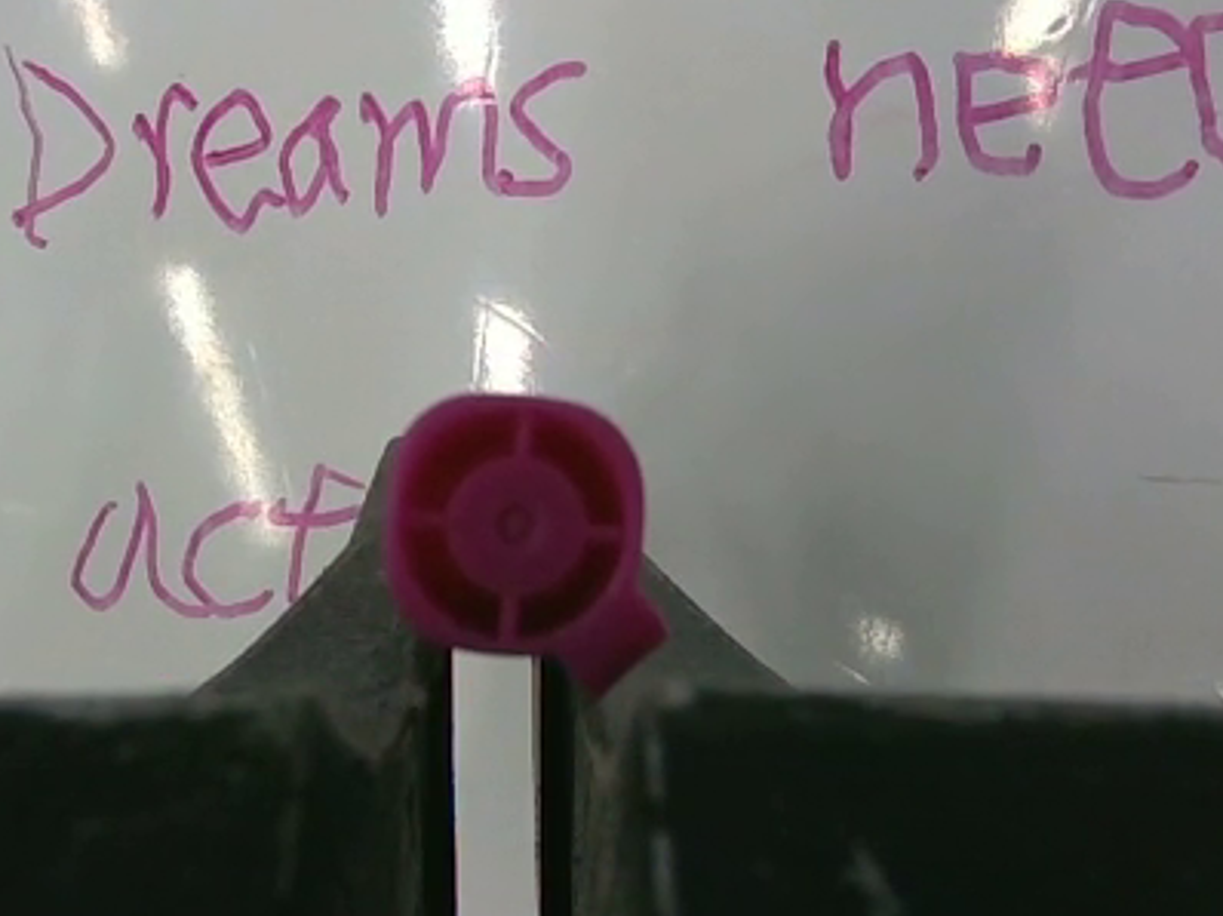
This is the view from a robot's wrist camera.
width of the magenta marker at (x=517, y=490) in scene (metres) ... 0.015
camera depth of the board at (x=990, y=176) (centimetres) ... 18.4
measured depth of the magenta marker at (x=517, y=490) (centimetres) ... 6.7
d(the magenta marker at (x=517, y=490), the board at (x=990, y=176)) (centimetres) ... 14.1
